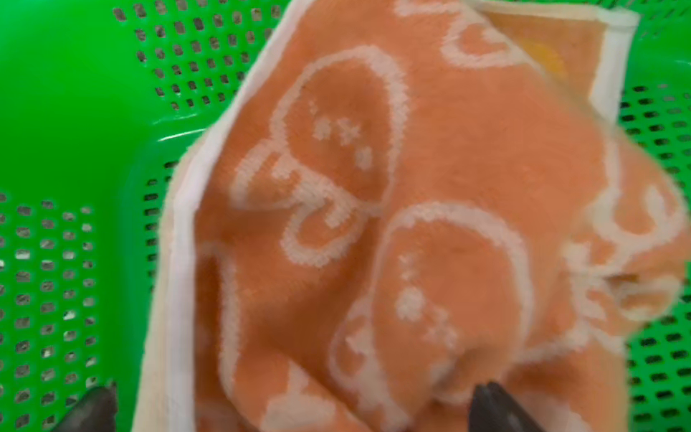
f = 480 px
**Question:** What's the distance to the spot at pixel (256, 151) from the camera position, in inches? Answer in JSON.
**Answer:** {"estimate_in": 5.4}

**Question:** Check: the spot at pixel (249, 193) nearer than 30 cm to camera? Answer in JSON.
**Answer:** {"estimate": true}

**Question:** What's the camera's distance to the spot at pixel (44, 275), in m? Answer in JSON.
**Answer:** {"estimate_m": 0.172}

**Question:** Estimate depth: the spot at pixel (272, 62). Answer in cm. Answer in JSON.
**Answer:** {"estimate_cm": 13.9}

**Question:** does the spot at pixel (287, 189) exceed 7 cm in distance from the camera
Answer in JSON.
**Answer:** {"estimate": true}

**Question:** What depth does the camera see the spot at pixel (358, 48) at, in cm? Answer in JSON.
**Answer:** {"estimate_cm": 14.4}

